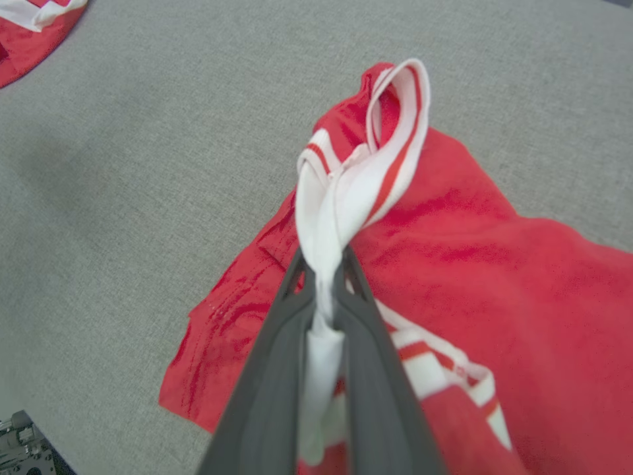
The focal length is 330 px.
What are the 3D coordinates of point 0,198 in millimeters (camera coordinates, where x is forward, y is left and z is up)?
(255, 251, 31)

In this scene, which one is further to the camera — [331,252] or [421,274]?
[421,274]

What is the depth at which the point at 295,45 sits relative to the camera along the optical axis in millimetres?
250

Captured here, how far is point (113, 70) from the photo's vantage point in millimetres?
276

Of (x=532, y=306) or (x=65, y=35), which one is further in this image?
(x=65, y=35)

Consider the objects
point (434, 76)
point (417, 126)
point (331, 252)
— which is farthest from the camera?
point (434, 76)

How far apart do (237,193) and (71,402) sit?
161 millimetres

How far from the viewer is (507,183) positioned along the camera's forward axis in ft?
0.594

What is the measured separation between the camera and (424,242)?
0.520 feet

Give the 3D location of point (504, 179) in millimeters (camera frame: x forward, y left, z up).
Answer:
(182, -109, 34)

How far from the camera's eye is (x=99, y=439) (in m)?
0.184

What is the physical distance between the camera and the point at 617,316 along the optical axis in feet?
0.453

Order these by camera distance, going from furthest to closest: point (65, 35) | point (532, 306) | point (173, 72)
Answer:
point (65, 35) > point (173, 72) > point (532, 306)

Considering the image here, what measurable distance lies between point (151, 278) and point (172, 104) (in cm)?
13.3

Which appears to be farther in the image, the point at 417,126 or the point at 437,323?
the point at 437,323

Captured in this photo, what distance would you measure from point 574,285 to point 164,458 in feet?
0.744

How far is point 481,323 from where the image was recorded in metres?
0.146

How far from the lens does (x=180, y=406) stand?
0.560 ft

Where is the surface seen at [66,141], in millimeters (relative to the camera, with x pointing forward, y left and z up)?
(257, 199, 76)

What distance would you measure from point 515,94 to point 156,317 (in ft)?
0.876

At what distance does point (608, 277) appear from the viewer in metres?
0.144

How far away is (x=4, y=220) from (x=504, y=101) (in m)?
0.372

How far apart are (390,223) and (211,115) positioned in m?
0.157
